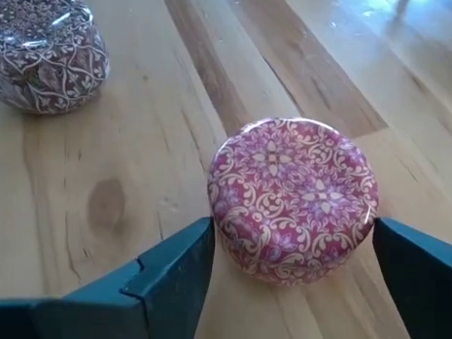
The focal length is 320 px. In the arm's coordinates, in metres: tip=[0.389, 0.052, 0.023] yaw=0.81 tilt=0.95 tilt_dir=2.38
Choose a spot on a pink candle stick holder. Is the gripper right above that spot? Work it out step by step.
Pink candle stick holder: at (293, 197)
Where the gripper would land: (301, 229)
Error right in the image ≈ -0.003 m
Error up in the image ≈ 0.008 m
Image right, in the arm's axes = (cos(yaw), sin(yaw)) = (cos(0.81), sin(0.81)) = (0.689, 0.724)
Image up, in the arm's axes = (-sin(yaw), cos(yaw)) = (-0.724, 0.689)
Move = error right · image right + error up · image up = -0.003 · (0.689, 0.724) + 0.008 · (-0.724, 0.689) = (-0.008, 0.003) m
Goal = tip + move = (0.389, 0.052) + (-0.008, 0.003) = (0.381, 0.055) m
Distance to move = √((-0.008)² + 0.003²) = 0.009 m
Lined up (within 0.02 m)? 0.009 < 0.02, so yes
